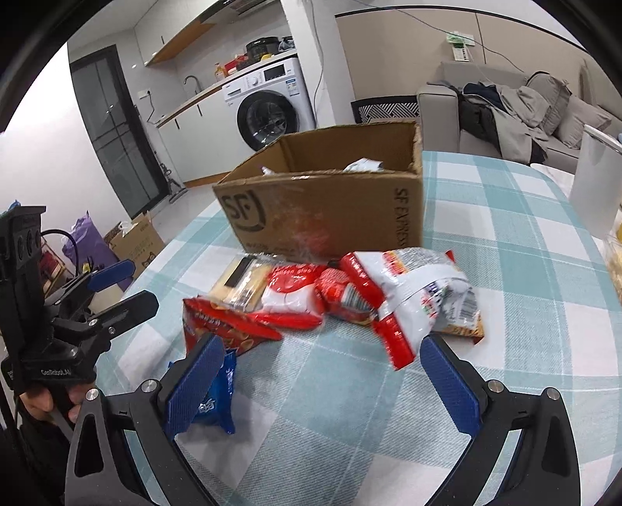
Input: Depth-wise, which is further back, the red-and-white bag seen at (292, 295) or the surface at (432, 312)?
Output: The red-and-white bag seen at (292, 295)
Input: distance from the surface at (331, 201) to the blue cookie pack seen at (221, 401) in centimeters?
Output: 20.1 centimetres
